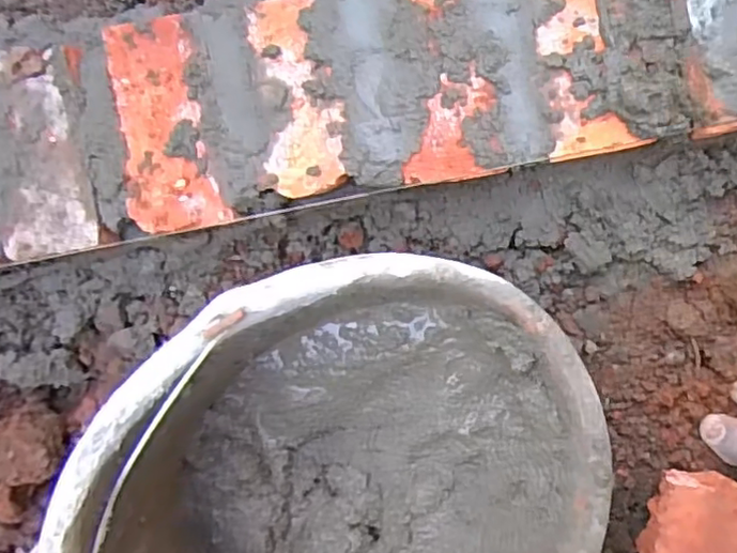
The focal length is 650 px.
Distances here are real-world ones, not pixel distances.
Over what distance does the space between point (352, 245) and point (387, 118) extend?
119 mm

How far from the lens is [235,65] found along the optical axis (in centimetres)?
47.8

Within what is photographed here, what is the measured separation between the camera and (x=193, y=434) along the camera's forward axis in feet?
1.504

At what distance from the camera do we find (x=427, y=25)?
17.20 inches

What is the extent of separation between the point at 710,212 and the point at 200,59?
0.395 meters

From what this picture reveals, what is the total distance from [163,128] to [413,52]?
7.55 inches

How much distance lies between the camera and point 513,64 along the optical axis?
1.397 feet

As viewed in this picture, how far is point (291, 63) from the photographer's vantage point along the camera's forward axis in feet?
1.530

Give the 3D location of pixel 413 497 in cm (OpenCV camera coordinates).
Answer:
(3.4, 14.6, 45.9)

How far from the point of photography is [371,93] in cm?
45.1

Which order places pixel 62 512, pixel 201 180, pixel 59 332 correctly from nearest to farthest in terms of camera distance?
pixel 62 512, pixel 201 180, pixel 59 332

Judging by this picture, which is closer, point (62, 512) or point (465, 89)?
point (62, 512)

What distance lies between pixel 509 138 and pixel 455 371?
0.162 meters

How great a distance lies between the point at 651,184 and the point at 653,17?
12.2 centimetres

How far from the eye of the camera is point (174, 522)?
0.449 metres

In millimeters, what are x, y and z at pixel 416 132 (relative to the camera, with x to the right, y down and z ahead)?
(35, -102, 450)

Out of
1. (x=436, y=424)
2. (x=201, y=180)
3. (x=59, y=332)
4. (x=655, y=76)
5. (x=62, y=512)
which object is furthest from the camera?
(x=59, y=332)

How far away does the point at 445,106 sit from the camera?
0.443m

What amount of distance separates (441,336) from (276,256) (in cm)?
17.0

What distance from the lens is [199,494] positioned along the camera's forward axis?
471 mm

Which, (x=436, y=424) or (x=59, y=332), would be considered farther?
(x=59, y=332)

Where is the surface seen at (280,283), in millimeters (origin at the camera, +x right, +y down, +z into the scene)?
(-45, 2, 372)

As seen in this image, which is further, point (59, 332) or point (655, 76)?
point (59, 332)
